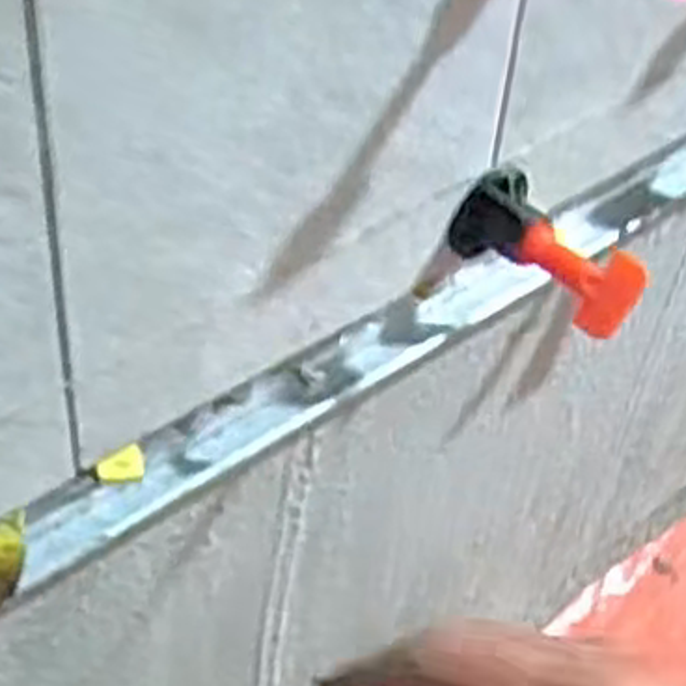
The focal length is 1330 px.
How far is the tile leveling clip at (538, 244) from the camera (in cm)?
40.7
